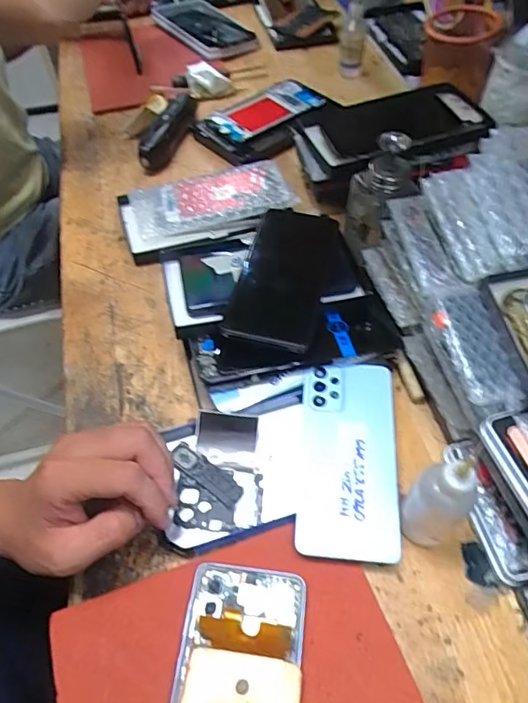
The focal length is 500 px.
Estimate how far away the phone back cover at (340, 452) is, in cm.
38.1
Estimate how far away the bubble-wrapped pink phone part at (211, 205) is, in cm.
55.2
